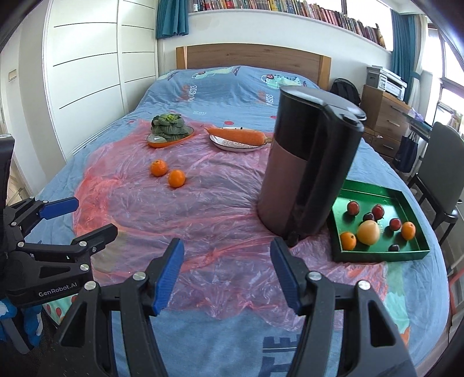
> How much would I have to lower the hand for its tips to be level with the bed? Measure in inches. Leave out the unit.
5.4
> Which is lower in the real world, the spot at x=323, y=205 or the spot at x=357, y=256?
spot at x=357, y=256
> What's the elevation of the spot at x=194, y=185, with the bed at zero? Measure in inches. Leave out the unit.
0.0
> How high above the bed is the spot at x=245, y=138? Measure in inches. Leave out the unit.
1.0
